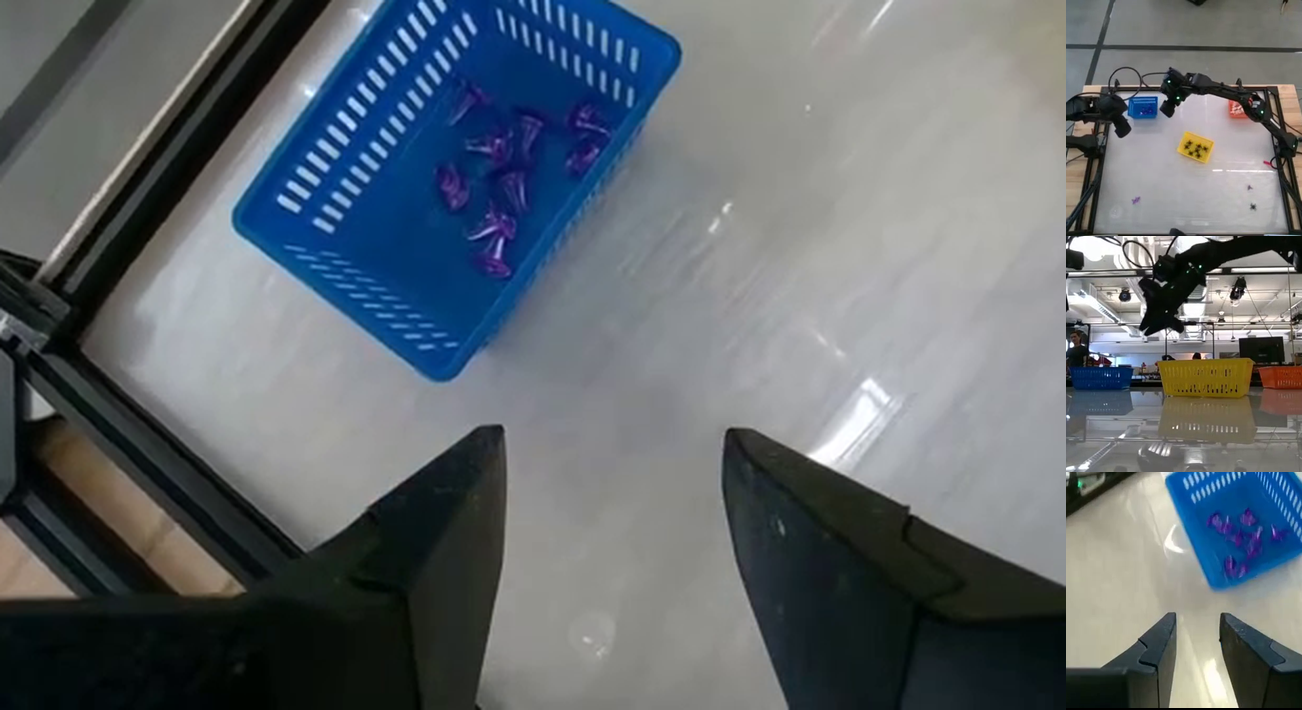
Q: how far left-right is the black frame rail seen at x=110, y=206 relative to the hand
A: 0.225 m left
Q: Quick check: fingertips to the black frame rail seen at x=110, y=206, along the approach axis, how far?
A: About 0.230 m
